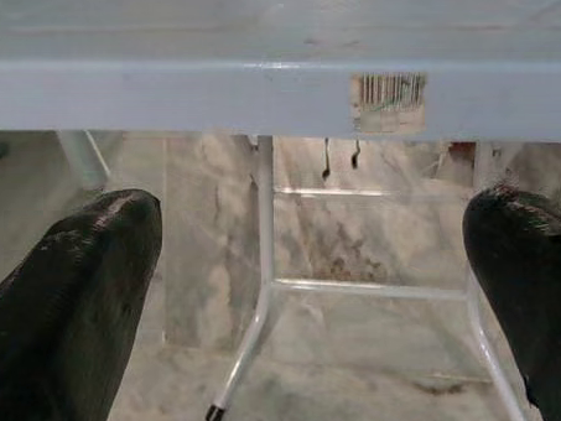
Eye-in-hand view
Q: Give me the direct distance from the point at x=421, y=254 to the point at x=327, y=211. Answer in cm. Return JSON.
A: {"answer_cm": 23}
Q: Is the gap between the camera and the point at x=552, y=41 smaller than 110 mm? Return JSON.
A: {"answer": false}
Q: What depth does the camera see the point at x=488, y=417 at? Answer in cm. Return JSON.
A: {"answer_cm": 84}
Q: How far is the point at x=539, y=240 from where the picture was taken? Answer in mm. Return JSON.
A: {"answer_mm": 76}
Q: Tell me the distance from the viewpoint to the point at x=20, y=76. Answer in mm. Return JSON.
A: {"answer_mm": 243}
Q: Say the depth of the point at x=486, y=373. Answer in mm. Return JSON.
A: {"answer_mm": 878}
